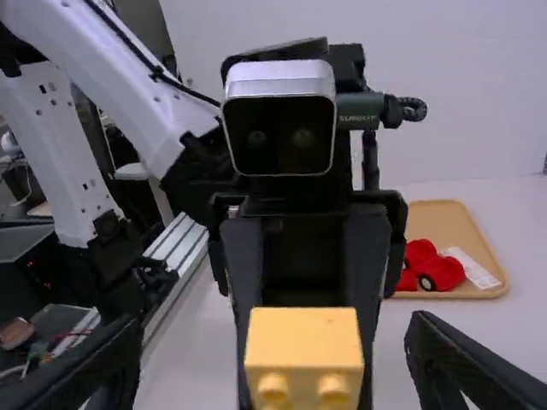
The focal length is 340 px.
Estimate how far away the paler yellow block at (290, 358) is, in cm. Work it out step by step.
True size ≈ 3.0 cm
Opposite edges: (245, 358), (362, 358)
Size in the image = 362 − 245 = 117 px
Depth = focal length × true size / size in the image = 340 × 3.0 / 117 = 8.7 cm
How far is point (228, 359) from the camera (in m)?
0.45
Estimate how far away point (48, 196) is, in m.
0.36
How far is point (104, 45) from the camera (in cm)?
24.7
